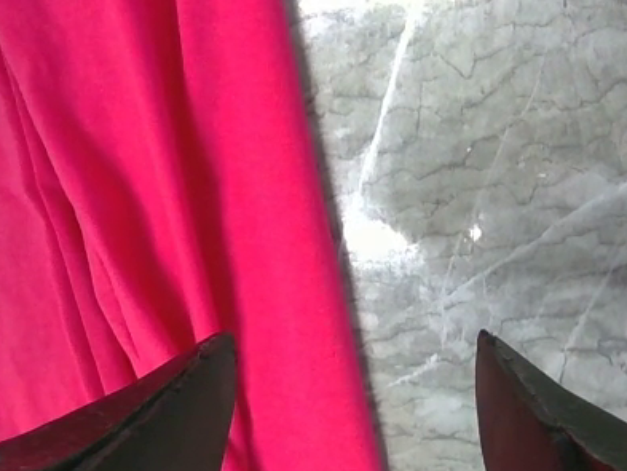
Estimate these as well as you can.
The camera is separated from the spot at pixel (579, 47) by 15.3 centimeters.
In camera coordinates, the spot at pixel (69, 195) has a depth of 21.8 centimeters.
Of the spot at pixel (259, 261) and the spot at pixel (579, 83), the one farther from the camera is the spot at pixel (259, 261).
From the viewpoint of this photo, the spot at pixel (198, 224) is 20.7 centimeters away.
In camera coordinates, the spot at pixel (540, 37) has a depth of 15.7 centimeters.
